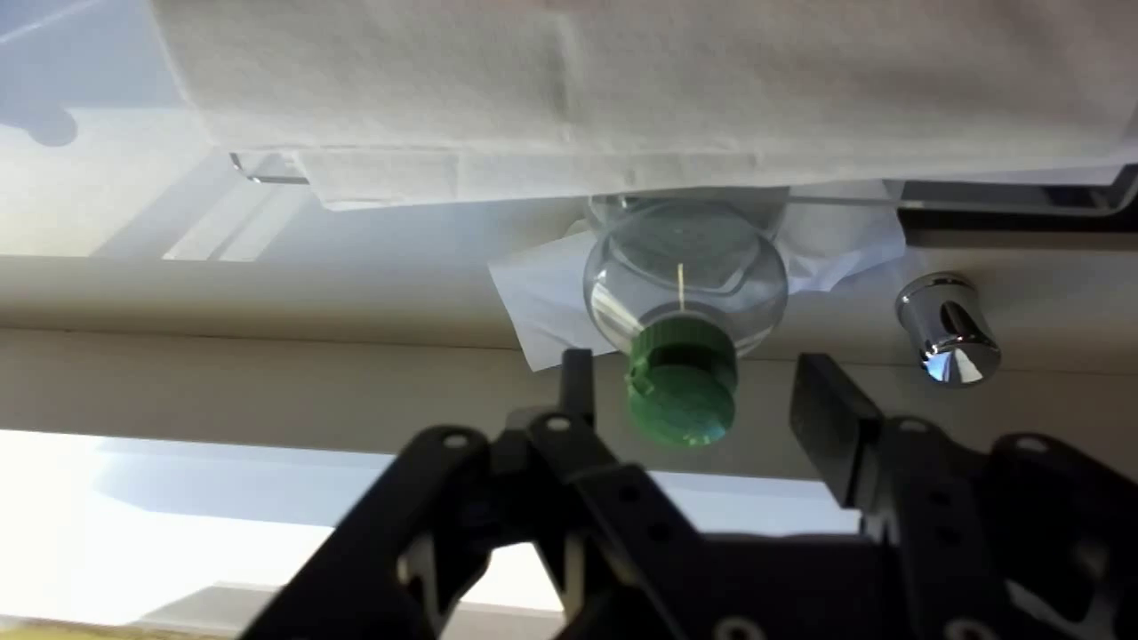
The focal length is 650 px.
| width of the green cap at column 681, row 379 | 3cm |
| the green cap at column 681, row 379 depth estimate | 17cm |
